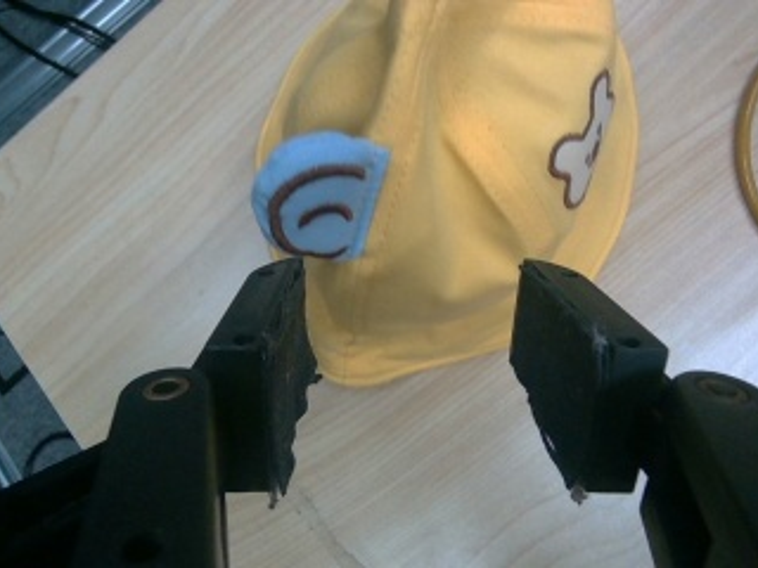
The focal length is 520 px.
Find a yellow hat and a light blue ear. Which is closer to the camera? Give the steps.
Yellow hat: pixel (446, 150), depth ~ 17.3 cm
Light blue ear: pixel (320, 176), depth ~ 14.2 cm
Comparison: 14.2 < 17.3
Closer to the camera: light blue ear
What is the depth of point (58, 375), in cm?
28.8
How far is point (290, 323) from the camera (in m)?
0.092
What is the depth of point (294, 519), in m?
0.261
